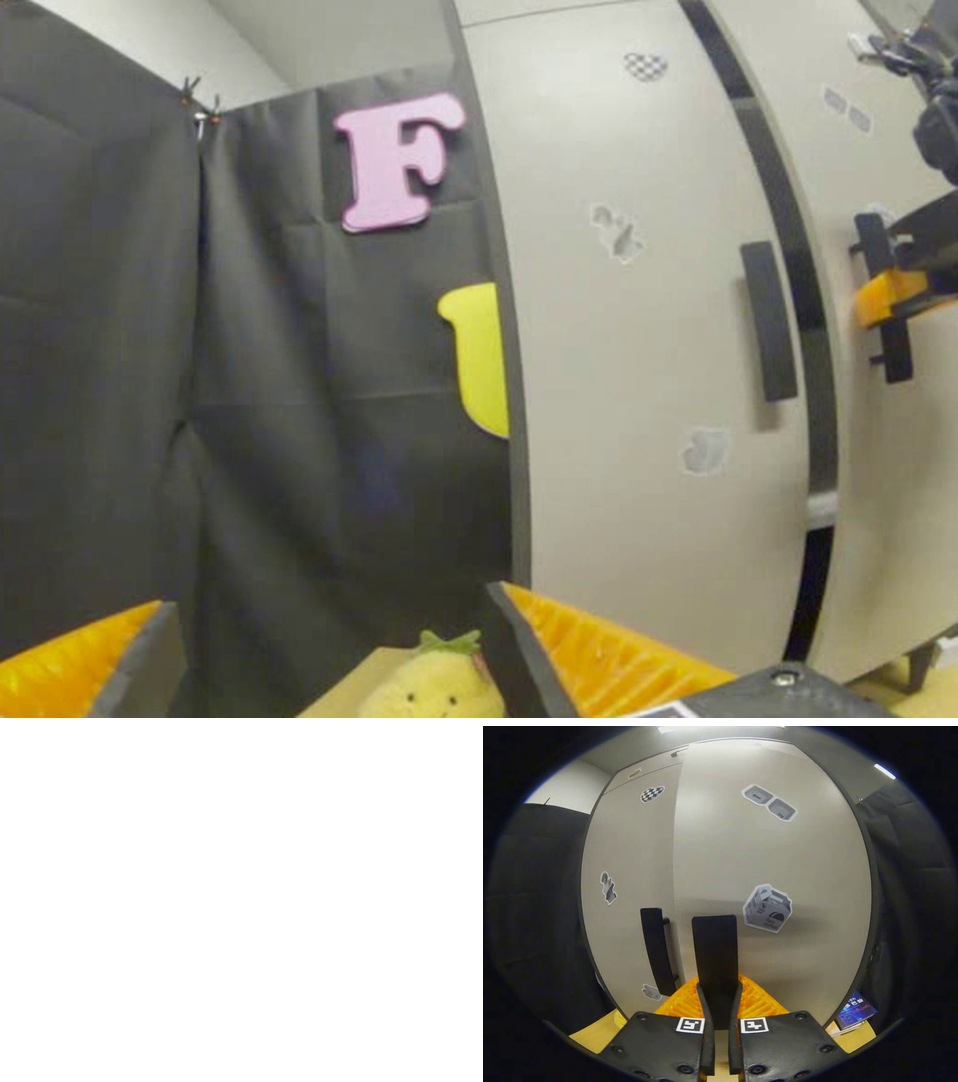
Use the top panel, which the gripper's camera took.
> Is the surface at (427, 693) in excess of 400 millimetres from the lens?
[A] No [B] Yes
[B]
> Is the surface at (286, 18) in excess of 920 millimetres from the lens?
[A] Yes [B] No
[A]
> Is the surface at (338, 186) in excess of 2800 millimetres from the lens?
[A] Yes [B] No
[B]
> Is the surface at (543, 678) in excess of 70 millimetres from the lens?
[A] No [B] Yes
[B]
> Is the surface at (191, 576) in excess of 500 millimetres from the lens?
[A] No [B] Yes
[B]
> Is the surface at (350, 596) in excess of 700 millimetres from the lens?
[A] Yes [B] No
[A]
